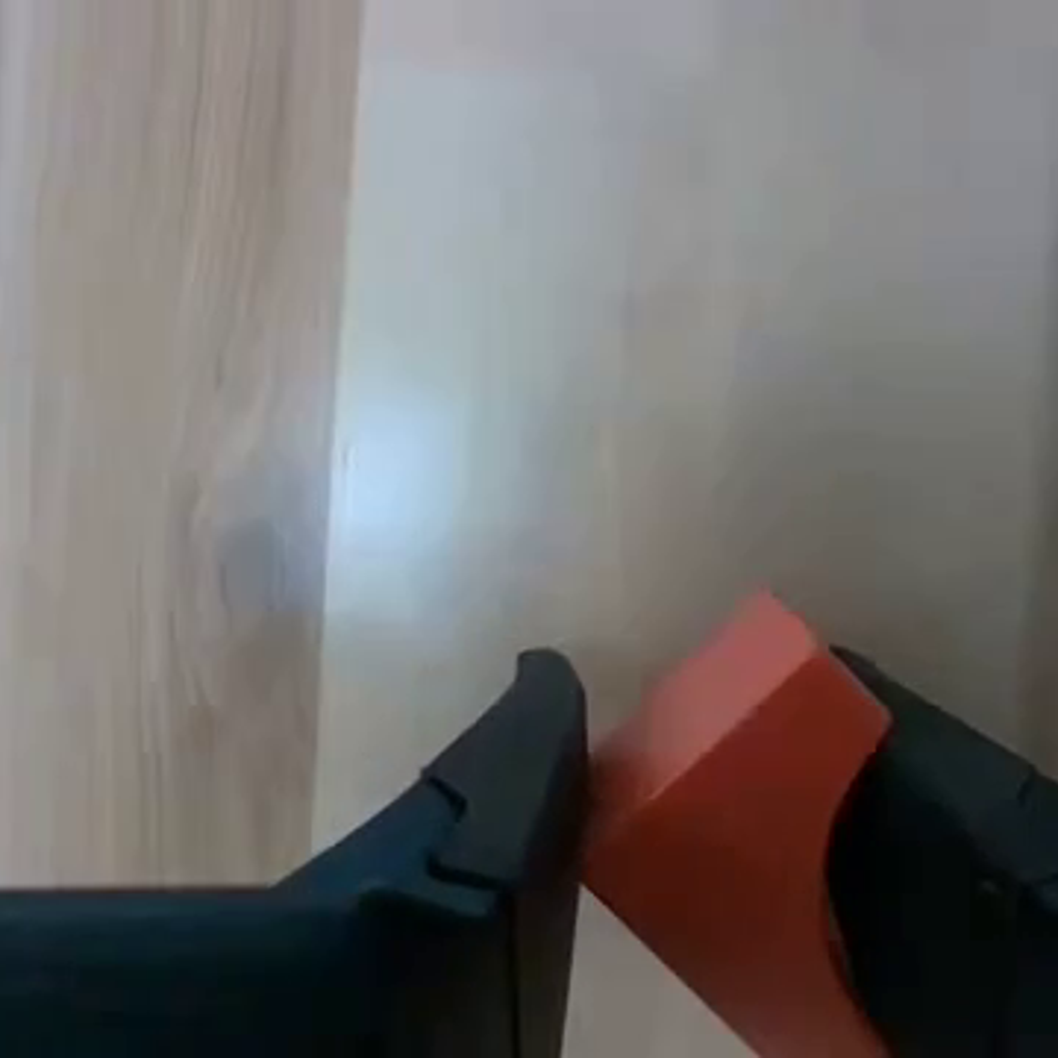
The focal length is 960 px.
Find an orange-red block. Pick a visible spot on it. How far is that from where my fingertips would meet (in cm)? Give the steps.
Where the fingertips would meet: pixel (691, 705), depth ~ 11.0 cm
Orange-red block: pixel (727, 765), depth ~ 8.1 cm
Ahead = object depth - fingertip depth = 8.1 - 11.0 = -2.9 cm
Right of the fingertips ~ 0.0 cm
Down from the fingertips ~ 0.0 cm
Total distance = sqrt(ahead**2 + right**2 + down**2) = sqrt((-2.9)**2 + 0.0**2 + 0.0**2) = 2.9 cm
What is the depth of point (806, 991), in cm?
8.4
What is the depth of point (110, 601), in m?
0.119
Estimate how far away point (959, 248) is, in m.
0.118
